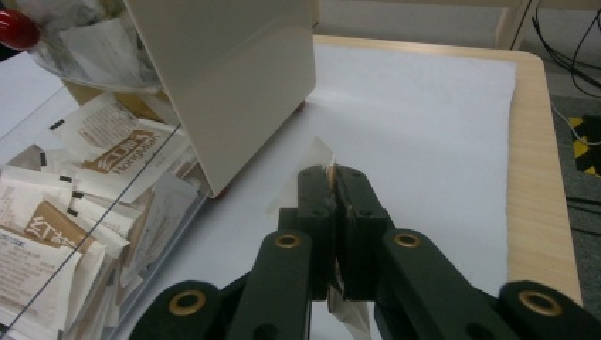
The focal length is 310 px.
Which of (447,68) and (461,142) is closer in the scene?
(461,142)

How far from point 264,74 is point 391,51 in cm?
21.7

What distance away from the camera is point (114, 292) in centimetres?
16.5

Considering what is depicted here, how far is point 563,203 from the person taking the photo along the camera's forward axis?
22.3 cm

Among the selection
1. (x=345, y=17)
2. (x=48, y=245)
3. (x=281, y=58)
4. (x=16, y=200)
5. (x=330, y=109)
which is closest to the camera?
(x=48, y=245)

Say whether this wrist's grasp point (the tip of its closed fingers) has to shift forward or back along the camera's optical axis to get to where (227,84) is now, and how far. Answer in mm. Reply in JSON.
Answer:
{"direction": "forward", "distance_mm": 79}

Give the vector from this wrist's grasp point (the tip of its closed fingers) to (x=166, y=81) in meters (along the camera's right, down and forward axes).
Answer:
(-0.075, -0.050, 0.039)

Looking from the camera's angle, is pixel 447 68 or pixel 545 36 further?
pixel 545 36

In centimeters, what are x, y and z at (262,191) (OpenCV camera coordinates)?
(-2.8, 1.7, 23.8)

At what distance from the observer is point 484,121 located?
27.1 centimetres

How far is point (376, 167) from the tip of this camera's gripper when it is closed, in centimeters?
14.1

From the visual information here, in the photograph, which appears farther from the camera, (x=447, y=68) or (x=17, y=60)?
(x=17, y=60)

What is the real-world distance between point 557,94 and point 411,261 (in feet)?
5.538

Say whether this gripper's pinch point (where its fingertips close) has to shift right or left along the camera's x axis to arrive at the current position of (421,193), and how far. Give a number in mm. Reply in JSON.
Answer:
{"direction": "right", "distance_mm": 79}

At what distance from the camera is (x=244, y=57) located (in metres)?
0.198

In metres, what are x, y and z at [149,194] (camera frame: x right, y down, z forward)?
(-0.082, 0.014, 0.168)

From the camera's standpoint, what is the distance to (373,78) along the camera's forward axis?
0.334 metres

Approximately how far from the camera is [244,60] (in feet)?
0.652

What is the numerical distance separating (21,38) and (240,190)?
0.150 metres

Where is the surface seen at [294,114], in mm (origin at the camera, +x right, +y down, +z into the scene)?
(-6, -55, 302)

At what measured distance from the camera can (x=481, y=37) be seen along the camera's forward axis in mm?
1576

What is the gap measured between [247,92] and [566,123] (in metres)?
1.473

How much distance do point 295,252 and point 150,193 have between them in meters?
0.130

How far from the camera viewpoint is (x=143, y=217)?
0.166 meters

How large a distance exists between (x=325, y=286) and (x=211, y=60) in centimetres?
14.4

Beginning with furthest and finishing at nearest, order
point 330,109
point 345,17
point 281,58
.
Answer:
1. point 345,17
2. point 330,109
3. point 281,58

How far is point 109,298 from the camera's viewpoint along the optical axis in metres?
0.164
